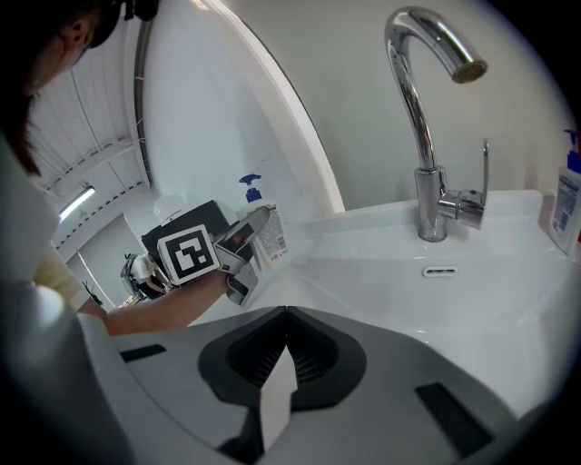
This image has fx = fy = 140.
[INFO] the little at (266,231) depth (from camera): 0.271m
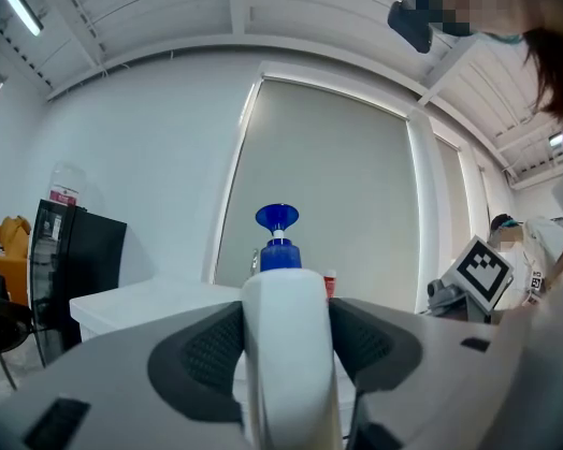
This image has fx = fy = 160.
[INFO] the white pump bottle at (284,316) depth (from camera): 0.080m
